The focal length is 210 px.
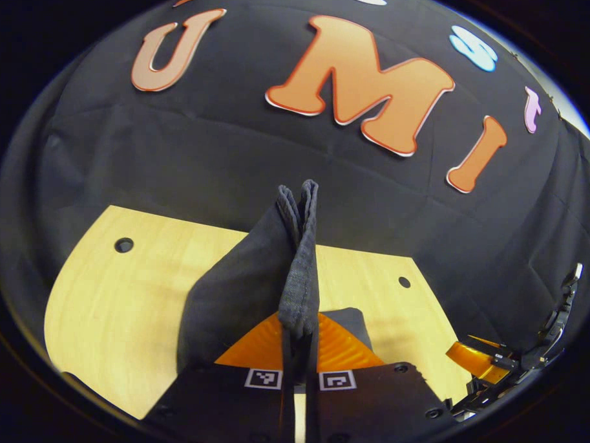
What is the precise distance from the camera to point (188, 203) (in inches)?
21.57

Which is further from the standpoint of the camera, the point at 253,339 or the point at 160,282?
the point at 160,282

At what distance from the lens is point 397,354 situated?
37.2cm

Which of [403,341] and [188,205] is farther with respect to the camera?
[188,205]

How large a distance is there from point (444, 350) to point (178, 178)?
1066mm

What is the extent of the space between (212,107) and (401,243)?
2.317 feet

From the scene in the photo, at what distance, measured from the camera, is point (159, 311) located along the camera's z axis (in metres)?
0.311

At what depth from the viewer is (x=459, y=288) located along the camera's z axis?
65.9cm

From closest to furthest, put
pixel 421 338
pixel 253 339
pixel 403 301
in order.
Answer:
pixel 253 339 < pixel 421 338 < pixel 403 301

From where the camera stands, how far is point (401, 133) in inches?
16.64

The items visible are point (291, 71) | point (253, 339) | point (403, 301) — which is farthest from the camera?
point (403, 301)

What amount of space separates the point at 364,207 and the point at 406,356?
50.1 centimetres

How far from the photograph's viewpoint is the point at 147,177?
0.482 meters

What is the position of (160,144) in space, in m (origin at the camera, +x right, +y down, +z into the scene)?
(-0.356, -0.233, 0.427)

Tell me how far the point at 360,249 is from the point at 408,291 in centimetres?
26.2

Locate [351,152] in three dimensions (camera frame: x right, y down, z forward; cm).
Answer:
(13.9, -19.3, 47.1)

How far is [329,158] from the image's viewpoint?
0.481m

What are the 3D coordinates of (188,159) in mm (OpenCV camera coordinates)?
(-276, -184, 463)

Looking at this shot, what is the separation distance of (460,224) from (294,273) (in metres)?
0.665

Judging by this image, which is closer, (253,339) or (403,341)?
(253,339)

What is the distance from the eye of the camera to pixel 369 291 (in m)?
0.544

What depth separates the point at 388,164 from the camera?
0.487 metres

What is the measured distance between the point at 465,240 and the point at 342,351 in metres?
0.726
